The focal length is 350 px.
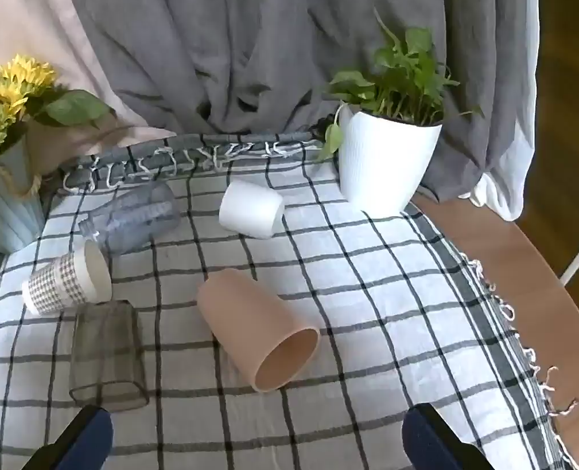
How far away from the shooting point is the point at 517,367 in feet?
1.07

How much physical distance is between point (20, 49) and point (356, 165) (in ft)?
1.71

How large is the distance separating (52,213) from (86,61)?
262 mm

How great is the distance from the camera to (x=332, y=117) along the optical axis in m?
0.60

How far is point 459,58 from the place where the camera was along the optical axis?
0.44 m

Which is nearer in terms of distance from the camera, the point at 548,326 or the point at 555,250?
the point at 548,326

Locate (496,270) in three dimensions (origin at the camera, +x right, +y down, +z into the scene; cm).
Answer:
(30.4, 3.8, 45.4)

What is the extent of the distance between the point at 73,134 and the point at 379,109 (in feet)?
1.52

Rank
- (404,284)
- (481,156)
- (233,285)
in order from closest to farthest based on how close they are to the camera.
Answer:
(233,285)
(404,284)
(481,156)

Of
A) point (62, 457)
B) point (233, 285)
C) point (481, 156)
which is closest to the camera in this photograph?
point (62, 457)

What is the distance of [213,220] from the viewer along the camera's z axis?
0.48 m

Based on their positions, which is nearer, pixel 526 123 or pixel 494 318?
pixel 494 318

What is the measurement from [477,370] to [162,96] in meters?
0.58

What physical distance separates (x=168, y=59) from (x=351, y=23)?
0.28 metres

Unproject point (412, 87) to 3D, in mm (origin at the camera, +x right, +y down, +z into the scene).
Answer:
(158, -195, 411)

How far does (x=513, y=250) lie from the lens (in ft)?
1.63

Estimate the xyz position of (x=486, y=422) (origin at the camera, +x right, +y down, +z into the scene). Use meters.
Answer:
(0.203, 0.173, 0.277)

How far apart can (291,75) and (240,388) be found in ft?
1.42

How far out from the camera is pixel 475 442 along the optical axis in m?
0.26

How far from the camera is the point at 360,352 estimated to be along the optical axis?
1.100 ft

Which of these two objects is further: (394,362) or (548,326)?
(548,326)

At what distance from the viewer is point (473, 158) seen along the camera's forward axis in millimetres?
504

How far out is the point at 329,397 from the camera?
0.30m
